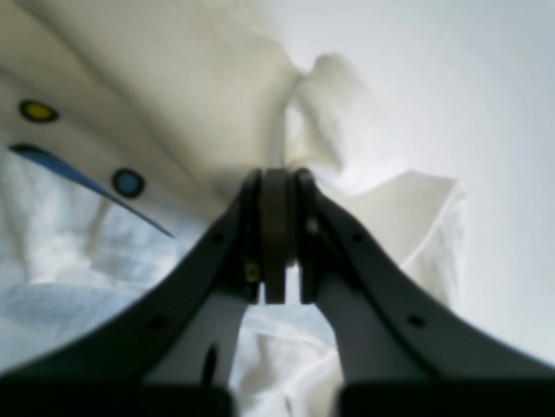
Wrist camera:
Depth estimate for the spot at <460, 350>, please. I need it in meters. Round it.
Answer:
That's 0.05m.
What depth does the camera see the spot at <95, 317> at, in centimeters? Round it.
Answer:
Maybe 15cm.
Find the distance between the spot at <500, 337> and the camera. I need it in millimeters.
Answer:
It's about 198mm away.
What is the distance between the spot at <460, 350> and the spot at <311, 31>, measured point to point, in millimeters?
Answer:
I get 146mm.
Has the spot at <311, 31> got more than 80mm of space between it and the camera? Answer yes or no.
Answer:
Yes
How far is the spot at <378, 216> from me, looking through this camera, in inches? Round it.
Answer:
I'd estimate 6in.
